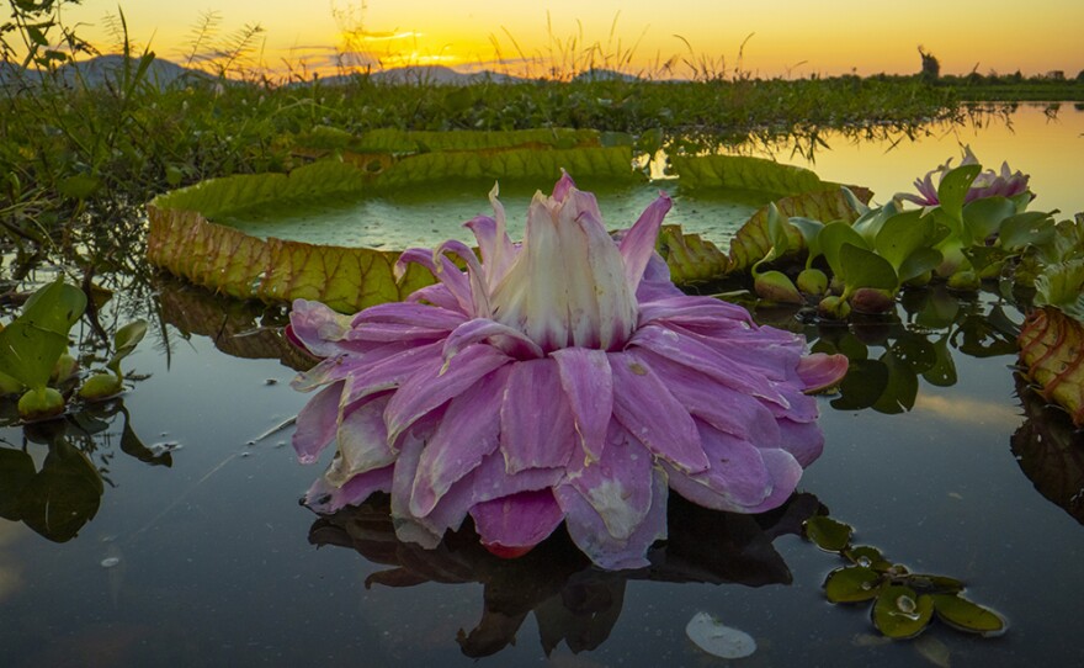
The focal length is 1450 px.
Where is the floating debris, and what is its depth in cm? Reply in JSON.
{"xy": [718, 637], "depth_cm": 71.4}
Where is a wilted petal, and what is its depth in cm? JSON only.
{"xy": [705, 361], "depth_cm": 79.8}
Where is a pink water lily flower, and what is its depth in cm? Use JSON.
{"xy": [554, 392], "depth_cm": 78.0}
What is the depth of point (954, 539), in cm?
80.1
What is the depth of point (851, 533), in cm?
80.5
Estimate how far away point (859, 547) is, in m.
0.788
